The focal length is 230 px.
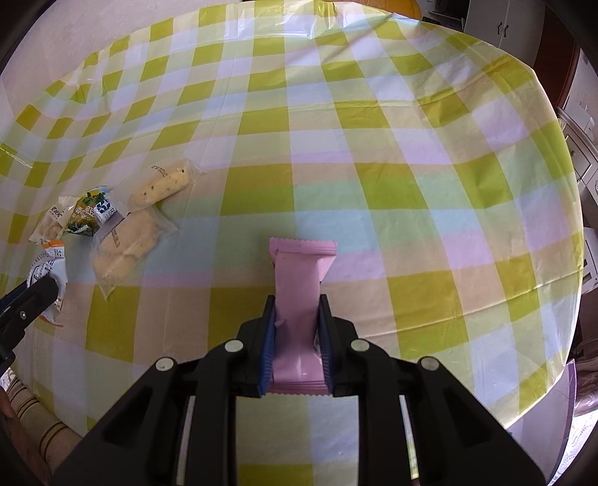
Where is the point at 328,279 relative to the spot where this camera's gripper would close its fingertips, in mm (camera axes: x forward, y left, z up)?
(11, -18, 16)

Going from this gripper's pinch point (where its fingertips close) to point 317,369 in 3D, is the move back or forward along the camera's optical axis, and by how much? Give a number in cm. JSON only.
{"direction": "back", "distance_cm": 2.9}

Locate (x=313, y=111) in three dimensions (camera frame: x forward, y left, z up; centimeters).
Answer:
(23.4, -1.8, 15.5)

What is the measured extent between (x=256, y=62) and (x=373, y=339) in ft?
1.34

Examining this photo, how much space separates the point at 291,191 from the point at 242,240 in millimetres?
55

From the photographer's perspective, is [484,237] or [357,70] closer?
[484,237]

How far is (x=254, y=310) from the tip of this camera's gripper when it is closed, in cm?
2.7

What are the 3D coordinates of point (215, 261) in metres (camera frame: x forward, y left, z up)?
(0.146, 0.055, -0.010)

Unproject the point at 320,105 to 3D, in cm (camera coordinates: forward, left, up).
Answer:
(23.9, -2.7, 17.0)

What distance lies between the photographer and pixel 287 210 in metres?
0.17

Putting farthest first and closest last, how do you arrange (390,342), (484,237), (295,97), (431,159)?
(295,97), (431,159), (484,237), (390,342)

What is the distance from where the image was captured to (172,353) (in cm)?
11.4

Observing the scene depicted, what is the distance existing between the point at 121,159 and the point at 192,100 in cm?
13.5

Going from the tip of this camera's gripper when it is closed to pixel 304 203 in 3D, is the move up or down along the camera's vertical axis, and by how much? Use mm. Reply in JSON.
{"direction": "up", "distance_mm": 69}

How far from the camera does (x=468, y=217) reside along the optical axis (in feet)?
0.54

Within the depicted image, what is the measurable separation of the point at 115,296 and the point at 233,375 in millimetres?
132

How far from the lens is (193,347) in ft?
0.38

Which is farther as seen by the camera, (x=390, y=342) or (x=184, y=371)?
(x=390, y=342)

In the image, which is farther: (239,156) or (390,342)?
(239,156)

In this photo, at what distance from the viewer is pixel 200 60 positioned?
0.930ft

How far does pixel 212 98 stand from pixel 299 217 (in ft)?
0.81

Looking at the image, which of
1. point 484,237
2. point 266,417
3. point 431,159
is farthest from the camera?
point 431,159

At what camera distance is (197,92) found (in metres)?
0.27

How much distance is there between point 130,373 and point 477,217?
0.30 meters

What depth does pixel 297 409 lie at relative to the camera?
0.10 meters

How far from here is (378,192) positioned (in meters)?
0.18

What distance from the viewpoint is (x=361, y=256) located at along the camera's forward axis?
148mm
